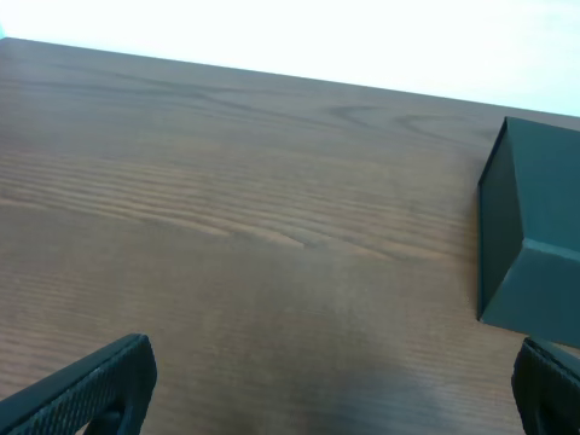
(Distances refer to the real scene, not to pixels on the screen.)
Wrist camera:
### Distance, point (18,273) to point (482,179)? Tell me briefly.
~0.414 m

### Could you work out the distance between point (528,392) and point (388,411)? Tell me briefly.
0.164 m or so.

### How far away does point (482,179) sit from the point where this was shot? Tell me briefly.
Looks like 0.392 m.

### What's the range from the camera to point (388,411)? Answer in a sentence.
It's about 0.229 m away.

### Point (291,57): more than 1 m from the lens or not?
nope

